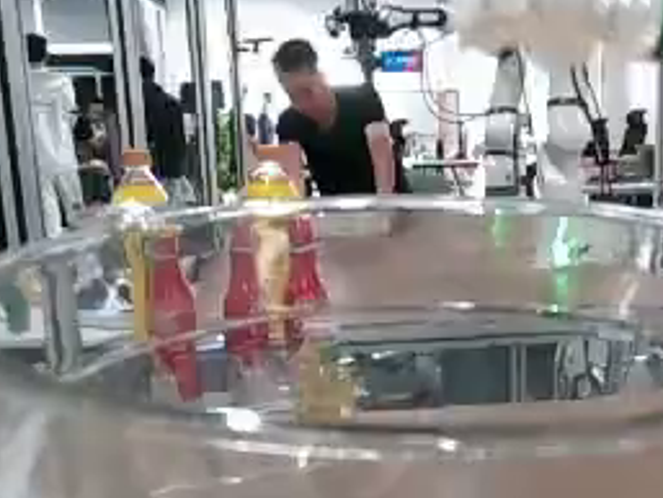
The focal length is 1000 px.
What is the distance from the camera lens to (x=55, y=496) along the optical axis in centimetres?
10.5

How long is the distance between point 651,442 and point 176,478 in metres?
0.05

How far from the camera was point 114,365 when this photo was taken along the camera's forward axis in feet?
0.57

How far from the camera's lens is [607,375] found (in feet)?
0.64

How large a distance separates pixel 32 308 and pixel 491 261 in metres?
0.09

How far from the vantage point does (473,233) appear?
21.1 cm

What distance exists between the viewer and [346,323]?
0.684 feet

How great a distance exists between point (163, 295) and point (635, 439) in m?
0.11

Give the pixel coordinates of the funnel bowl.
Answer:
(416,419)

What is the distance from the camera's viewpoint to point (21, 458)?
0.11 metres

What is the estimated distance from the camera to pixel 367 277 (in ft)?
0.69

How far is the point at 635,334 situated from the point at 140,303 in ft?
0.31

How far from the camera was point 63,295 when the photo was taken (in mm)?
169

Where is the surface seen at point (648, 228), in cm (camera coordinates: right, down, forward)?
(6.3, -0.4, 19.2)

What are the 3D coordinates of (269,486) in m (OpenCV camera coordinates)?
(-0.006, 0.022, 0.095)
